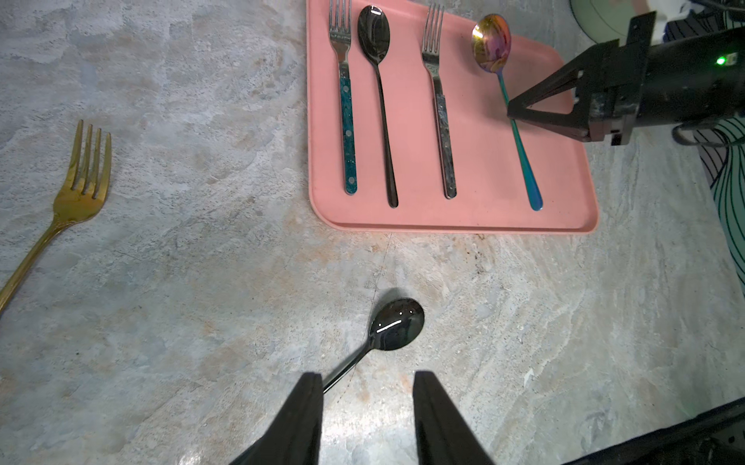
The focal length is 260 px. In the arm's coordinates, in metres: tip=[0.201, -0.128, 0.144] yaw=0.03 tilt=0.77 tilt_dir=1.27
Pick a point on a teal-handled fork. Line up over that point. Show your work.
Teal-handled fork: pixel (346, 121)
Where the gripper would land: (320, 338)
Offset right in the image ≈ 0.017 m
Offset up in the image ≈ 0.195 m
Image right, in the arm's axes = (cos(yaw), sin(yaw)) = (cos(0.03), sin(0.03)) = (1.000, 0.030)
Image up, in the arm's axes = (-sin(yaw), cos(yaw)) = (-0.030, 1.000)
Move = offset right × image right + offset up × image up = 0.017 × (1.000, 0.030) + 0.195 × (-0.030, 1.000) = (0.011, 0.196) m
Target = tip + move = (0.201, -0.128) + (0.011, 0.196) = (0.212, 0.068) m
Distance to move = √(0.011² + 0.196²) = 0.196 m
Lined up before moving (within 0.02 m)? 0.196 ≥ 0.02, so no
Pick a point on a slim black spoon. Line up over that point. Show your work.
Slim black spoon: pixel (379, 81)
Where the gripper would land: (320, 338)
Offset right in the image ≈ 0.054 m
Offset up in the image ≈ 0.251 m
Image right, in the arm's axes = (cos(yaw), sin(yaw)) = (cos(0.03), sin(0.03)) = (1.000, 0.030)
Image up, in the arm's axes = (-sin(yaw), cos(yaw)) = (-0.030, 1.000)
Move = offset right × image right + offset up × image up = 0.054 × (1.000, 0.030) + 0.251 × (-0.030, 1.000) = (0.046, 0.253) m
Target = tip + move = (0.201, -0.128) + (0.046, 0.253) = (0.247, 0.125) m
Distance to move = √(0.046² + 0.253²) = 0.257 m
Lined up before moving (within 0.02 m)? 0.257 ≥ 0.02, so no
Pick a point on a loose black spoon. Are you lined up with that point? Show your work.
Loose black spoon: pixel (396, 326)
Where the gripper would land: (320, 338)
Offset right in the image ≈ 0.065 m
Offset up in the image ≈ 0.008 m
Image right, in the arm's axes = (cos(yaw), sin(yaw)) = (cos(0.03), sin(0.03)) = (1.000, 0.030)
Image up, in the arm's axes = (-sin(yaw), cos(yaw)) = (-0.030, 1.000)
Move = offset right × image right + offset up × image up = 0.065 × (1.000, 0.030) + 0.008 × (-0.030, 1.000) = (0.065, 0.010) m
Target = tip + move = (0.201, -0.128) + (0.065, 0.010) = (0.266, -0.118) m
Distance to move = √(0.065² + 0.010²) = 0.066 m
Lined up (within 0.02 m)? 0.066 ≥ 0.02, so no
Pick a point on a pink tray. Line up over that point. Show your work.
Pink tray: pixel (484, 220)
Where the gripper would land: (320, 338)
Offset right in the image ≈ 0.182 m
Offset up in the image ≈ 0.114 m
Image right, in the arm's axes = (cos(yaw), sin(yaw)) = (cos(0.03), sin(0.03)) = (1.000, 0.030)
Image up, in the arm's axes = (-sin(yaw), cos(yaw)) = (-0.030, 1.000)
Move = offset right × image right + offset up × image up = 0.182 × (1.000, 0.030) + 0.114 × (-0.030, 1.000) = (0.179, 0.119) m
Target = tip + move = (0.201, -0.128) + (0.179, 0.119) = (0.380, -0.009) m
Distance to move = √(0.179² + 0.119²) = 0.215 m
Lined up before moving (within 0.02 m)? 0.215 ≥ 0.02, so no
